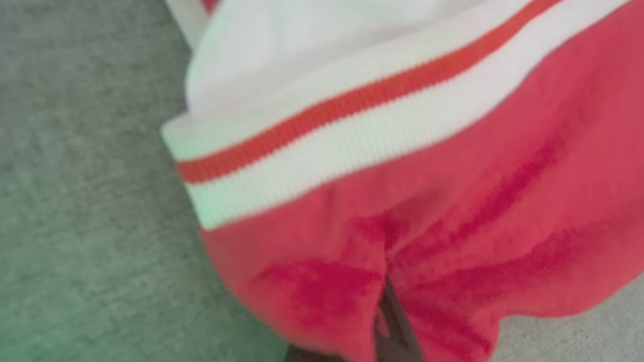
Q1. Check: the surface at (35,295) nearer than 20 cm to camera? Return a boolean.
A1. true

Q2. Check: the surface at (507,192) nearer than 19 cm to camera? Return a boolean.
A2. true

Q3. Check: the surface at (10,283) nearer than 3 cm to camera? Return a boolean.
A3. false

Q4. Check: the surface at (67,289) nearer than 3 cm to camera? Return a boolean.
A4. false

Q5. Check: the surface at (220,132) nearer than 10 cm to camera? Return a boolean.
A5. true

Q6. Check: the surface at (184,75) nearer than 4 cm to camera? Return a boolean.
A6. false

